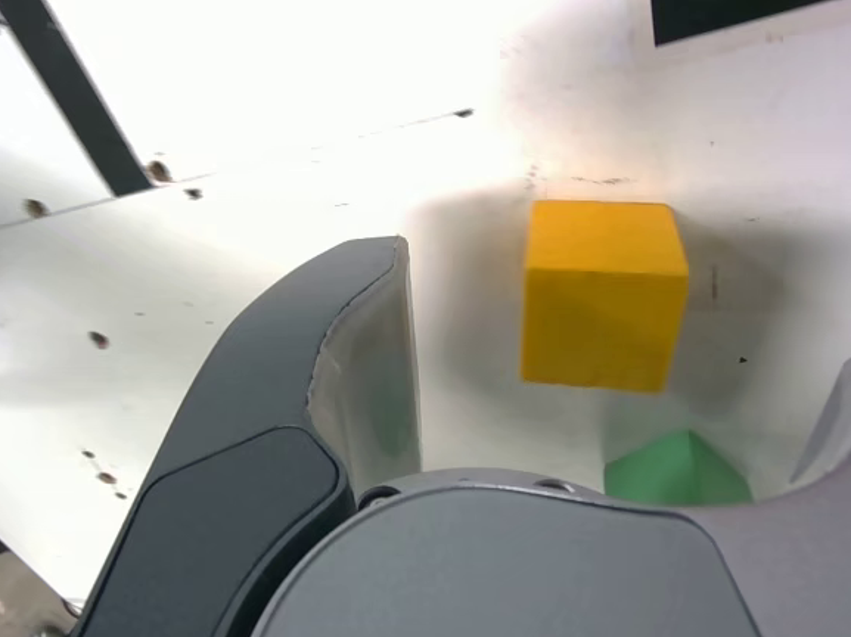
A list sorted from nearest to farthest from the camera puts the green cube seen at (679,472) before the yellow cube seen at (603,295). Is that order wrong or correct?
Wrong
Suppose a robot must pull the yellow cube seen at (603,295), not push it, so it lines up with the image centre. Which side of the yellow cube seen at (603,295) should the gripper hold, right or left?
Left
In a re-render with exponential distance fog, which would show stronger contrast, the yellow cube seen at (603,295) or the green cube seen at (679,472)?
The yellow cube
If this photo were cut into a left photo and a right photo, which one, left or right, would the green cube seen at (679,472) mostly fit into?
Right
